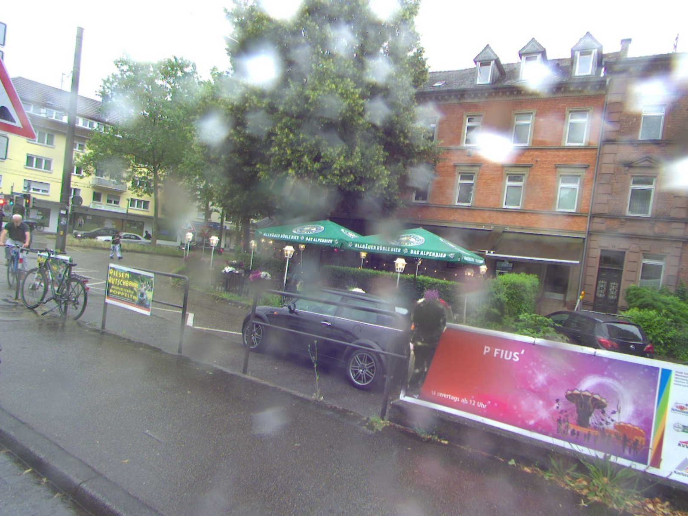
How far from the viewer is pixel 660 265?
66.6 ft

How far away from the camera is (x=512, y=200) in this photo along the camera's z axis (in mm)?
24178

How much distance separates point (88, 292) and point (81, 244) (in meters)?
30.4

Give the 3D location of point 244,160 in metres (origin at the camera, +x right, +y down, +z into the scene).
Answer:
(-4.66, -4.43, 20.28)

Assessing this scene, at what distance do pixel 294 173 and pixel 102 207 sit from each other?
144 feet

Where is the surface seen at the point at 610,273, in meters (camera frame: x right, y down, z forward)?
(13.67, 0.75, 21.36)

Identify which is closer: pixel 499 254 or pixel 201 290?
pixel 201 290

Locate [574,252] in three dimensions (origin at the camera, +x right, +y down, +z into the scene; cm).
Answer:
(1126, -28, 2043)

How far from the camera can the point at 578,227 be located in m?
22.1

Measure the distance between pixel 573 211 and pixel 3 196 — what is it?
2079 inches

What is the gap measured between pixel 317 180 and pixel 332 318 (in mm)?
12303

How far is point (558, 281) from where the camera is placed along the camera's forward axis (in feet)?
76.2

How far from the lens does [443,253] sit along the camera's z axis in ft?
42.4

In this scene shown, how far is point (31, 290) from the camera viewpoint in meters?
7.73

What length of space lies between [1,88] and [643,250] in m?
24.3

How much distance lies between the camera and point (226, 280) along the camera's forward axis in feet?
57.8

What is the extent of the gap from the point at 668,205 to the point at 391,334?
20.5 m

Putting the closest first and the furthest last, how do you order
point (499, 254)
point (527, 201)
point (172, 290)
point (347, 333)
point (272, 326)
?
1. point (347, 333)
2. point (272, 326)
3. point (172, 290)
4. point (499, 254)
5. point (527, 201)

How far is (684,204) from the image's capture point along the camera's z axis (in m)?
19.8

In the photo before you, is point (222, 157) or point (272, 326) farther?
point (222, 157)

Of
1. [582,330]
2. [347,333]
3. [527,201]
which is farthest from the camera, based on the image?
[527,201]

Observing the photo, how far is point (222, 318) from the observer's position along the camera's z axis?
11649 millimetres

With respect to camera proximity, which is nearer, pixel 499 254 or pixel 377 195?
pixel 377 195
